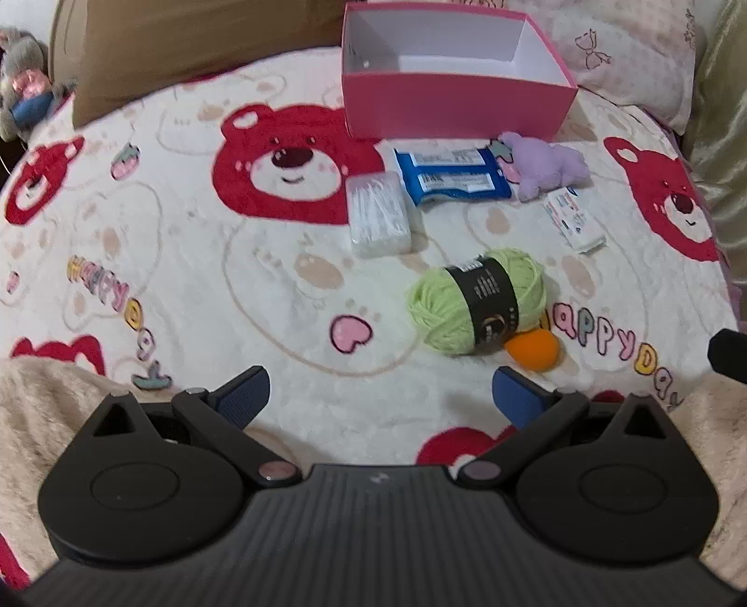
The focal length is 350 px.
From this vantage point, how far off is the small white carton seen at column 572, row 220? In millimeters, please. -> About 346mm from the camera.
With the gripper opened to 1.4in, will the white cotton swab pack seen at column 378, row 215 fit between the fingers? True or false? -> false
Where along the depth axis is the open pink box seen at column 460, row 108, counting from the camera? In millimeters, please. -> Roughly 365mm from the viewpoint.
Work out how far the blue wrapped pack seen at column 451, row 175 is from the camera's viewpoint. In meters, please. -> 0.368m, roughly.
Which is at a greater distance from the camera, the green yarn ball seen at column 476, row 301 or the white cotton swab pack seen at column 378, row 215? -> The white cotton swab pack is further.
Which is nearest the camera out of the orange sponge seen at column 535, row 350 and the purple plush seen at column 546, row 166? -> The orange sponge is closer to the camera.
